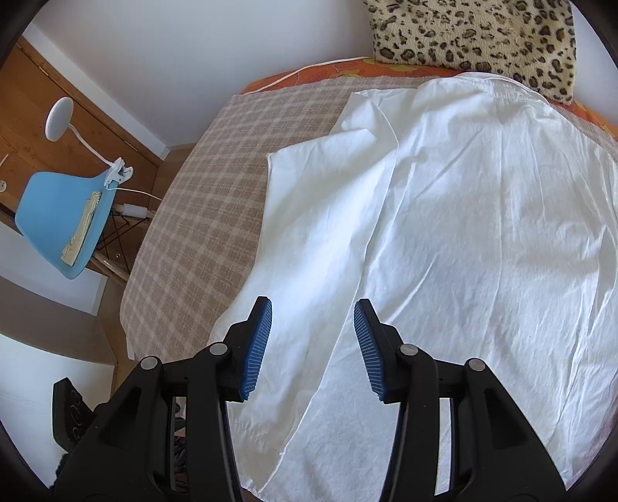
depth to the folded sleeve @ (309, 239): 20.6 cm
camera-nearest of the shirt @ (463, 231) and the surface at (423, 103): the shirt @ (463, 231)
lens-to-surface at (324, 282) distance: 18.9 cm
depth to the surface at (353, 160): 21.1 cm
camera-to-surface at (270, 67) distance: 50.7 cm
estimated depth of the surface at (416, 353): 6.9 cm
